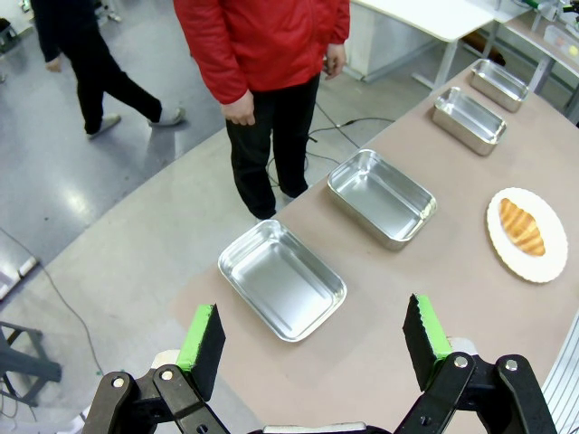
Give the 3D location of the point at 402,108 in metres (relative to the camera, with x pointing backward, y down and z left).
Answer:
(-2.002, -0.748, -0.741)

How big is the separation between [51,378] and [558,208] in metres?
2.04

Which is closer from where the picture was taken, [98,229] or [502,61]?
[98,229]

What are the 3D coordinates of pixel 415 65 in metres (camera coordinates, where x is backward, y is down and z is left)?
(-2.275, -1.243, -0.997)

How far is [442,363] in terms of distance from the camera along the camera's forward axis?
0.09 metres

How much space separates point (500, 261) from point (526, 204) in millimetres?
172

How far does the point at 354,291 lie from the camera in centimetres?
52.8

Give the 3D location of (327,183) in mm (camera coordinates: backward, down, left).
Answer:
(-634, -74, -72)

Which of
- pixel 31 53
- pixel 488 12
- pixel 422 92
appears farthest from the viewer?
pixel 31 53

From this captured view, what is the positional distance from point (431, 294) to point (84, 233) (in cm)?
178.7

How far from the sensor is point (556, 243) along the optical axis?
0.54 meters

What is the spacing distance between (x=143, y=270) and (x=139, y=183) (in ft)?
1.85

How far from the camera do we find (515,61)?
2.28 m

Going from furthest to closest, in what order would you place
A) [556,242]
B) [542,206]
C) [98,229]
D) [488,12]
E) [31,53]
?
1. [31,53]
2. [98,229]
3. [488,12]
4. [542,206]
5. [556,242]

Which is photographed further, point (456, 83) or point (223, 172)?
point (223, 172)

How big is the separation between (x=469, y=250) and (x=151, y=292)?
1.37 metres

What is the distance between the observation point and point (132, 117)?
6.800ft

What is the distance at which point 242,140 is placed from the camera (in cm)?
107.2

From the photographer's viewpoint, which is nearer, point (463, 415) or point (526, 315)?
point (463, 415)

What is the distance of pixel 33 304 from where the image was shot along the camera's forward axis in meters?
1.39

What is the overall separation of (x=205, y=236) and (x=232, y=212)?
0.19 metres

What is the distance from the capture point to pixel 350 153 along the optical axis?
1.82m

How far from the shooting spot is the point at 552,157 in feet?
2.22
